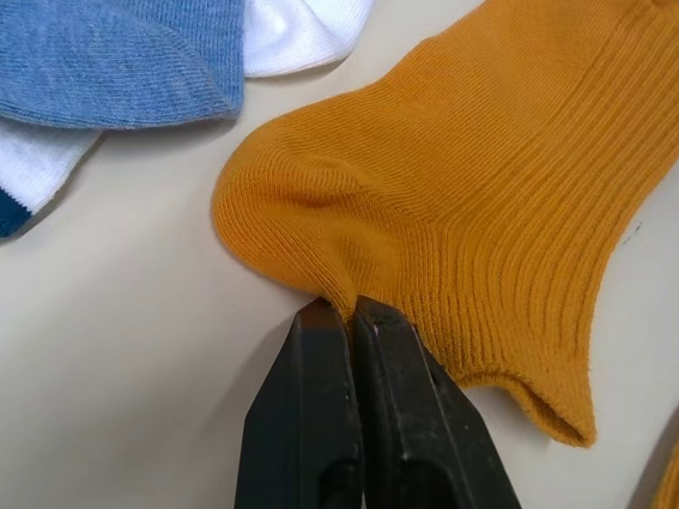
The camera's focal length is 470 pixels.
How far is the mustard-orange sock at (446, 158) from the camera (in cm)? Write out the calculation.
Real span ≈ 9.0 cm
Endpoints: (294, 112), (631, 215)
Span in the image = √((631 − 294)² + (215 − 112)²) = 352 px
Distance = focal length × real span ÷ span in the image = 470 × 9.0 ÷ 352 = 12.0 cm
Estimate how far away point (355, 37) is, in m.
0.145
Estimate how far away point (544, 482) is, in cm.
9.4
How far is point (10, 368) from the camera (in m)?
0.092
